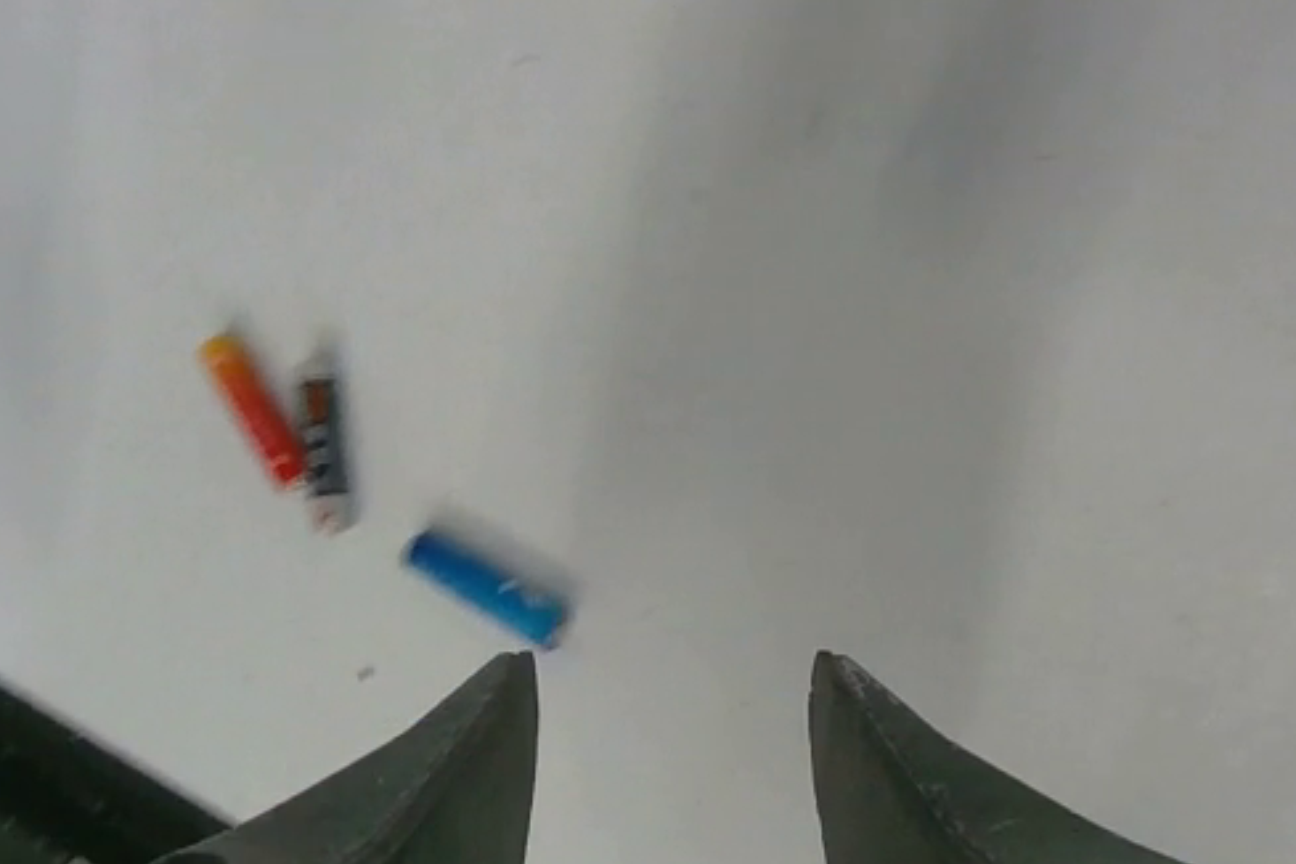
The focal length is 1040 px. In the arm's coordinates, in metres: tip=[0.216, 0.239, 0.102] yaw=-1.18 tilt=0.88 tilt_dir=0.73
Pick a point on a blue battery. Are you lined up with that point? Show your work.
Blue battery: pixel (488, 587)
Going straight down, the gripper lands at: (821, 604)
Gap right in the picture ≈ -0.079 m
Gap up in the picture ≈ 0.002 m
Picture right, in the arm's axes = (cos(yaw), sin(yaw)) = (cos(-1.18), sin(-1.18)) = (0.381, -0.925)
Picture up, in the arm's axes = (-sin(yaw), cos(yaw)) = (0.925, 0.381)
Move = gap right · picture right + gap up · picture up = -0.079 · (0.381, -0.925) + 0.002 · (0.925, 0.381) = (-0.028, 0.074) m
New position = tip + move = (0.216, 0.239) + (-0.028, 0.074) = (0.188, 0.313) m
Length of the move = √((-0.028)² + 0.074²) = 0.079 m
Lined up (within 0.02 m)? 0.079 ≥ 0.02, so no
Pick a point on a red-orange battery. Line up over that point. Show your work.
Red-orange battery: pixel (229, 361)
Going straight down, the gripper lands at: (821, 604)
Gap right in the picture ≈ -0.149 m
Gap up in the picture ≈ 0.058 m
Picture right, in the arm's axes = (cos(yaw), sin(yaw)) = (cos(-1.18), sin(-1.18)) = (0.381, -0.925)
Picture up, in the arm's axes = (-sin(yaw), cos(yaw)) = (0.925, 0.381)
Move = gap right · picture right + gap up · picture up = -0.149 · (0.381, -0.925) + 0.058 · (0.925, 0.381) = (-0.003, 0.160) m
New position = tip + move = (0.216, 0.239) + (-0.003, 0.160) = (0.213, 0.399) m
Length of the move = √((-0.003)² + 0.160²) = 0.160 m
Lined up before the move (within 0.02 m)? 0.160 ≥ 0.02, so no
